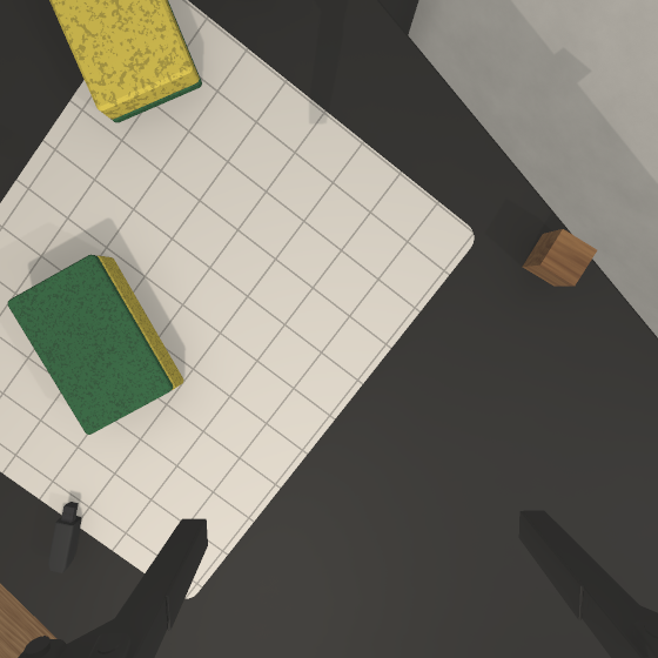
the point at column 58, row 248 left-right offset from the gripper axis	0.20 m left
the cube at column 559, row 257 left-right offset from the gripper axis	0.14 m right
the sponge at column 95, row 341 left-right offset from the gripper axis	0.17 m left
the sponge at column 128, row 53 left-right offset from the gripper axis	0.14 m left
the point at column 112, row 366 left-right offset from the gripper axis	0.16 m left
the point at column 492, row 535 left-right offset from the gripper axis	0.11 m right
